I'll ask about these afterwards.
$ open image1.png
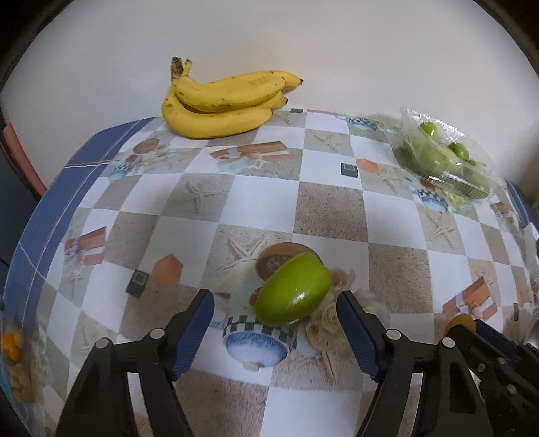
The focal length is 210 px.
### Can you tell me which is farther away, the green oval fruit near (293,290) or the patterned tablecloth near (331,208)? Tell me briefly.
Farther: the patterned tablecloth

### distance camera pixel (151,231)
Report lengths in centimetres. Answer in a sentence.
I'd say 18.0 cm.

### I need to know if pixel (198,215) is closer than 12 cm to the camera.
no

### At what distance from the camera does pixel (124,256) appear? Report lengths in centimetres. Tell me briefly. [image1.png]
Depth: 16.5 cm.

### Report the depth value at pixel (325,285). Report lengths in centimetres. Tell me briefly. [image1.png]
About 12.4 cm.

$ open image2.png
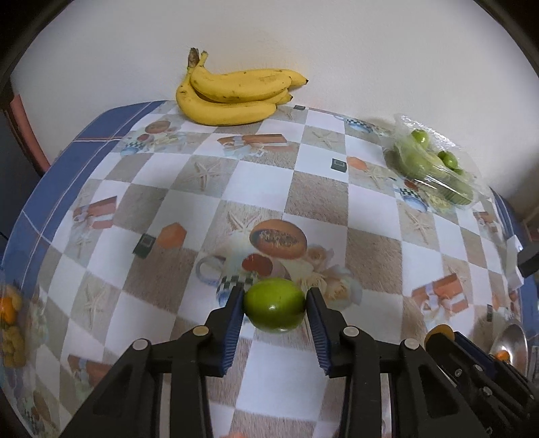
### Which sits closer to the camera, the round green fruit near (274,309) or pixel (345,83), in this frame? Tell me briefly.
Looks like the round green fruit near (274,309).

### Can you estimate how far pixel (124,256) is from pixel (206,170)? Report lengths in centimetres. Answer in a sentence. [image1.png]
My estimate is 13.1 cm.

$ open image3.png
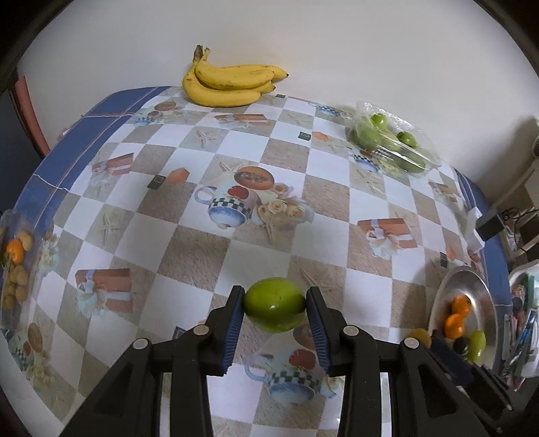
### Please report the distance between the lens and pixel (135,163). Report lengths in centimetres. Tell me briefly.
Estimated at 25.5 cm.

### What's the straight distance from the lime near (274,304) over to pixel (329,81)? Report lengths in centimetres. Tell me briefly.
About 47.0 cm apart.

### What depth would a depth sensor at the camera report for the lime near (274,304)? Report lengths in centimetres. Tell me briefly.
10.3 cm.

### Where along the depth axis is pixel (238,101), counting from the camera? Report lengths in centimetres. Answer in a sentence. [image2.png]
The depth is 25.7 cm.

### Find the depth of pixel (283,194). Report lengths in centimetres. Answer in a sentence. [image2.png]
It's about 21.7 cm away.

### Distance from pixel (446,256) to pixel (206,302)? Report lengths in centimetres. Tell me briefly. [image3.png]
Roughly 35.9 cm in a straight line.

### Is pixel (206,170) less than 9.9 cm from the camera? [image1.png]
no

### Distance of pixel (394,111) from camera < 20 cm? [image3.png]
no

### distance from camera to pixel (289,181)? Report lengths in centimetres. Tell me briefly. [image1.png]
Looks like 20.7 cm.

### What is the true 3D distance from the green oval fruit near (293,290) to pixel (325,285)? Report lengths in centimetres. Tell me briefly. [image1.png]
Roughly 2.2 cm.

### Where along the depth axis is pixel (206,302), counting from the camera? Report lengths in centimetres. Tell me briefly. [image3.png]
18.7 cm from the camera.

